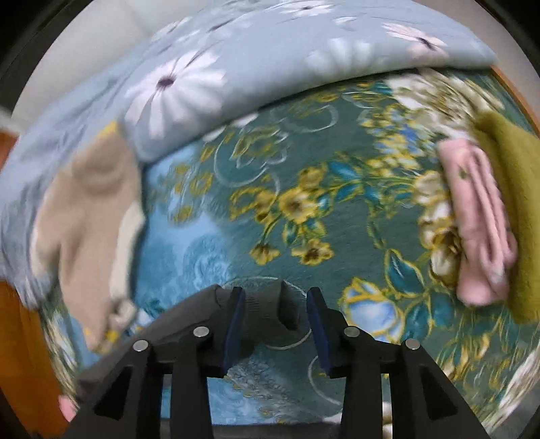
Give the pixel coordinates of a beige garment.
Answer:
(84,216)

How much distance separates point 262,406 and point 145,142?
41.1 centimetres

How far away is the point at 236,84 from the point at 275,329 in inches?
11.77

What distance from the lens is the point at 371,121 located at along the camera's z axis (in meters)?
0.224

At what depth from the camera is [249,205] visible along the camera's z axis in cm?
24.6

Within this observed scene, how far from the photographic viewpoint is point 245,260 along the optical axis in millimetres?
236

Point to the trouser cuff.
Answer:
(261,305)

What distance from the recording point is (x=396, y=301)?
7.31 inches

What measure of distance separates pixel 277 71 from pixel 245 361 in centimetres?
36.1

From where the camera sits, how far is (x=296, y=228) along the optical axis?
0.228m

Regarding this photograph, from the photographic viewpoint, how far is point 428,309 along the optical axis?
172 mm

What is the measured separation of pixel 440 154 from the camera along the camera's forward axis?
0.616 ft

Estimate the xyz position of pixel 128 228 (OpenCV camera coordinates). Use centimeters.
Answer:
(-22.2, -1.0, 26.3)

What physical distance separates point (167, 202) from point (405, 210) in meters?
0.317

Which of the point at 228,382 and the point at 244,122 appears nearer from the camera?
the point at 228,382

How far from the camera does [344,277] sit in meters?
0.205

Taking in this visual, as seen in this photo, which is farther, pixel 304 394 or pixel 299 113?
pixel 299 113

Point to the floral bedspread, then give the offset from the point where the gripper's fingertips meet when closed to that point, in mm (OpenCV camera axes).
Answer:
(303, 209), offset (33, -65, 100)

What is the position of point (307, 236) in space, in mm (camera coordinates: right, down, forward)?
(37, 1, 223)

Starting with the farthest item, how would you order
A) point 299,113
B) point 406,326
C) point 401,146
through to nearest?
1. point 299,113
2. point 401,146
3. point 406,326
